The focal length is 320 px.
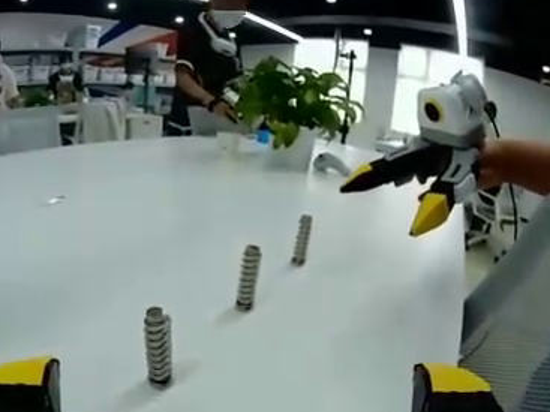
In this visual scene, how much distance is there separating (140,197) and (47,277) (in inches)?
11.34

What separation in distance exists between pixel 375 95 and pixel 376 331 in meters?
5.062

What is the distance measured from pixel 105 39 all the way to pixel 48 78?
1.052 metres

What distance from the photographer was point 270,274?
333mm

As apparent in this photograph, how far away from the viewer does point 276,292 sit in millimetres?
302

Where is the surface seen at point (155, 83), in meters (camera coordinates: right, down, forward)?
(-1.575, -1.672, 3.821)

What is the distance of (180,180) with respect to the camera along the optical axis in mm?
661

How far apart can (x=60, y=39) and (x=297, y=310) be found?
5.098m

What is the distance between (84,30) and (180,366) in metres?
5.159

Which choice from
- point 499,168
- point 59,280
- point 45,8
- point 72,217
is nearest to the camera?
point 59,280

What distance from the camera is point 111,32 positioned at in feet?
12.642

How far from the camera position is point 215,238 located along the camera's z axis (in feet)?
1.312

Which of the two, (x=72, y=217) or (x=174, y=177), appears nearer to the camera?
(x=72, y=217)

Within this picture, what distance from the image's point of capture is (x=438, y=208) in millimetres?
265

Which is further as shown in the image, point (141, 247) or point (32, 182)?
point (32, 182)

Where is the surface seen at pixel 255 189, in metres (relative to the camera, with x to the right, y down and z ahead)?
(-0.041, -0.035, 0.668)

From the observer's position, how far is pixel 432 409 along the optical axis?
67 mm

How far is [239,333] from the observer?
23.6cm

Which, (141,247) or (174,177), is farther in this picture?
(174,177)

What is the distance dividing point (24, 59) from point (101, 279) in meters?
4.874

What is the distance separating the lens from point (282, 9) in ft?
14.141

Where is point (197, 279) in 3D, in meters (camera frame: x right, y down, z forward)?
(-0.077, 0.073, 0.302)

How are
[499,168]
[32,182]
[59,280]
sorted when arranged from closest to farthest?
[59,280], [499,168], [32,182]
